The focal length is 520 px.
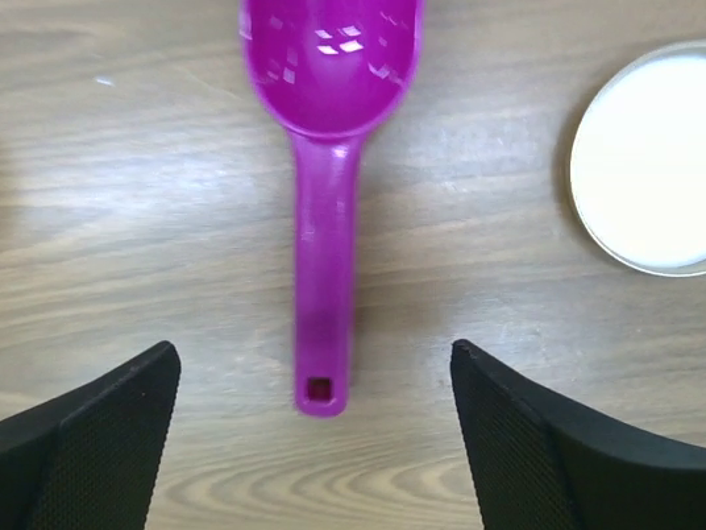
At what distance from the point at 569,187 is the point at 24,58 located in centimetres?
23.2

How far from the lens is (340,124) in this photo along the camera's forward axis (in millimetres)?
177

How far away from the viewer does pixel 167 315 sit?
0.228 metres

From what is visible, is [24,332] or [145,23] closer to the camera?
[145,23]

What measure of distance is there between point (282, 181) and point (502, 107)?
0.094 meters

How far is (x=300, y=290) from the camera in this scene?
0.634 feet

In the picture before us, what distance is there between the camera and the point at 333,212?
0.183 metres

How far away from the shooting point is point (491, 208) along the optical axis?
216 mm

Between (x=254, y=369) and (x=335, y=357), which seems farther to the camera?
(x=254, y=369)

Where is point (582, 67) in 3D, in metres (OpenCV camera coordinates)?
(0.090, -0.077, 0.207)

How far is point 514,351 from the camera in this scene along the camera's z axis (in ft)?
0.731

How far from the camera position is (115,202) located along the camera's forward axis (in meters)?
0.222

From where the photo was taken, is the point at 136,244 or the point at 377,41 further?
the point at 136,244

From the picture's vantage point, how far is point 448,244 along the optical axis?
218 mm

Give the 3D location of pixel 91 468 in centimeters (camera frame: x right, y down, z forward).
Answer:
(-5.0, 3.9, 9.4)

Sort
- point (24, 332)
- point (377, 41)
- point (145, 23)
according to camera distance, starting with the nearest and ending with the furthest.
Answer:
1. point (377, 41)
2. point (145, 23)
3. point (24, 332)

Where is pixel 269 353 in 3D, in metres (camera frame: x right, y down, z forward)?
(-0.037, 0.040, 0.228)

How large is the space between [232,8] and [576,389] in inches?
8.43

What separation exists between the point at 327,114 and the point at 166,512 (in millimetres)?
199

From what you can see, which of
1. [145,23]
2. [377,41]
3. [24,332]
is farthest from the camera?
[24,332]

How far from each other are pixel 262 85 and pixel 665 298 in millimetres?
181

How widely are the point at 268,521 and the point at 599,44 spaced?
250mm

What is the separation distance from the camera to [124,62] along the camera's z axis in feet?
0.703
